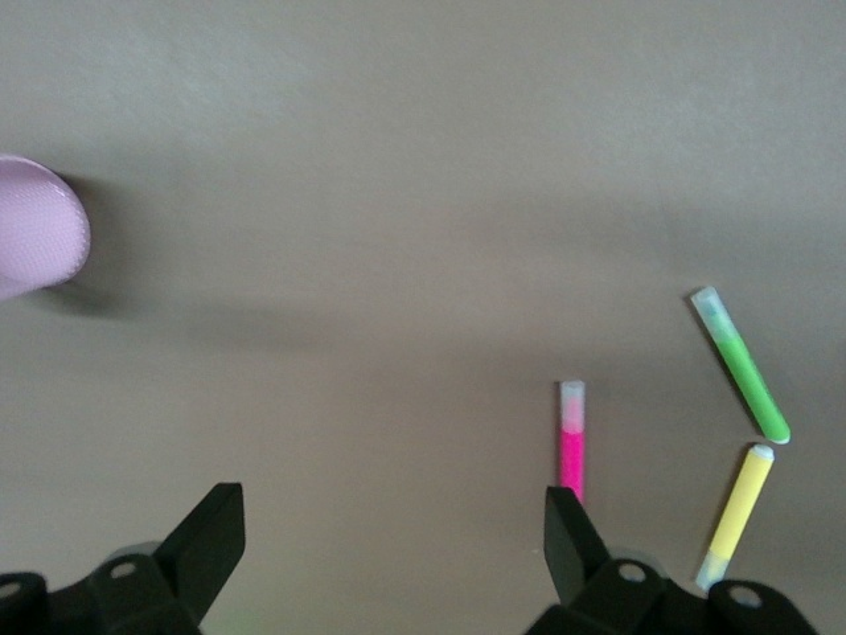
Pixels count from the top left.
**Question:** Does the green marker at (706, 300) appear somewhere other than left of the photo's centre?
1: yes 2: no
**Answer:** 1

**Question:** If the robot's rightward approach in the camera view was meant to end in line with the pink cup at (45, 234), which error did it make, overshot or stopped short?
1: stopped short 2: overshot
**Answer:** 2

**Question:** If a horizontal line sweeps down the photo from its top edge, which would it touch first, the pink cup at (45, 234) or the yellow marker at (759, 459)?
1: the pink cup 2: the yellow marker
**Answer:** 1

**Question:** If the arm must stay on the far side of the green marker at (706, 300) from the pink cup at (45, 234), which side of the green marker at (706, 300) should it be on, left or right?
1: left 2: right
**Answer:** 2

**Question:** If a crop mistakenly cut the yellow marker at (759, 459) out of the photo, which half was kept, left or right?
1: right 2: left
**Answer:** 2

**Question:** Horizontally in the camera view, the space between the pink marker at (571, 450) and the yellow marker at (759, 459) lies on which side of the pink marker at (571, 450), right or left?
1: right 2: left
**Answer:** 1

